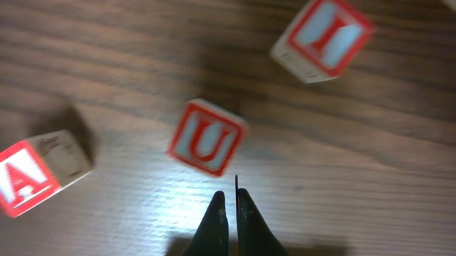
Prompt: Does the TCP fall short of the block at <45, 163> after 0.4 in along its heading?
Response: Yep

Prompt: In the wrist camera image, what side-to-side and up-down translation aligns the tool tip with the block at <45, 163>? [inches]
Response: Approximately 3.5 in left and 0.3 in up.

